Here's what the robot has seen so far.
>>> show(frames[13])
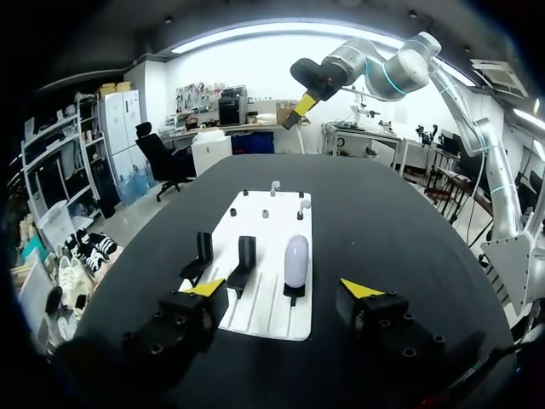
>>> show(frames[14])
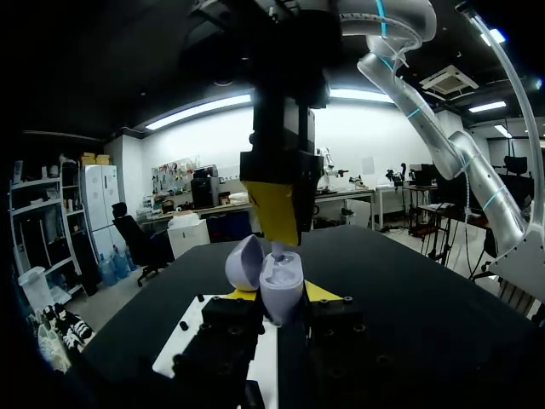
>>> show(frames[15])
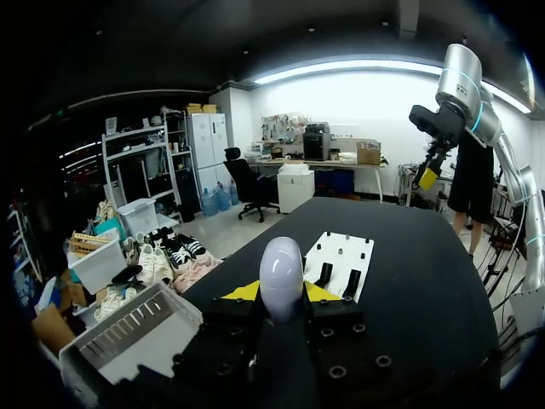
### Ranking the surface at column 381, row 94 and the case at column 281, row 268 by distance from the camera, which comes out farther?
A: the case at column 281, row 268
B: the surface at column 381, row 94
B

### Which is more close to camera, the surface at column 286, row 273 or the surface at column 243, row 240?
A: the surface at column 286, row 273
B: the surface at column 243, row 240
A

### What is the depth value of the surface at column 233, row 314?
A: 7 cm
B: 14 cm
A

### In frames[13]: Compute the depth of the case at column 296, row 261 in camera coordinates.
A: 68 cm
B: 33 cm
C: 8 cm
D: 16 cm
D

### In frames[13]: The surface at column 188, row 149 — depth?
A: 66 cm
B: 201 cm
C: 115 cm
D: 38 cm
B

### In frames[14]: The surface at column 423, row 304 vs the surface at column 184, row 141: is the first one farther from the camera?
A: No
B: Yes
A

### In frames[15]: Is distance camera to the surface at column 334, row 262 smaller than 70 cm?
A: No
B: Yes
B

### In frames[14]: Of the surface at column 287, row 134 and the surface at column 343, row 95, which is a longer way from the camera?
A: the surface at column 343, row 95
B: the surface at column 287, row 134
A

